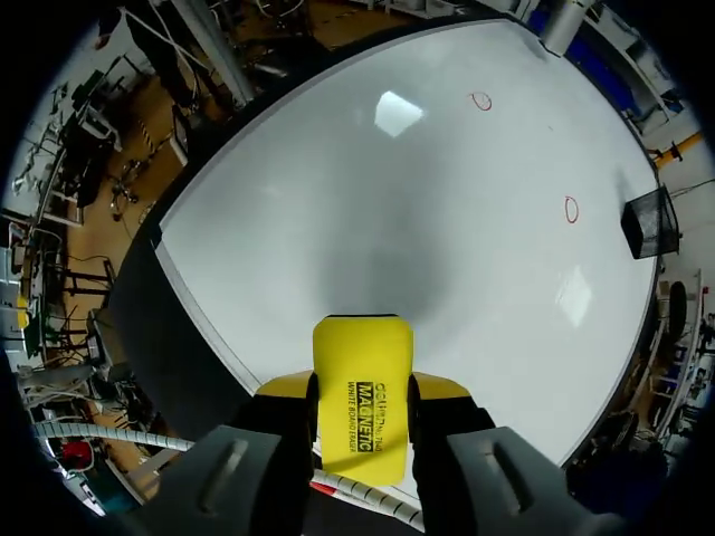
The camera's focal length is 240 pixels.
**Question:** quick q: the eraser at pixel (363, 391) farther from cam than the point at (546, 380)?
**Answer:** No.

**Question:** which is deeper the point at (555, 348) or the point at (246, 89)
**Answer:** Of the point at (555, 348) and the point at (246, 89), the camera is farther from the point at (246, 89).

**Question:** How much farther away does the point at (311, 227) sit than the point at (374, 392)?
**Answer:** The point at (311, 227) is more remote from the camera than the point at (374, 392) by 9 centimeters.

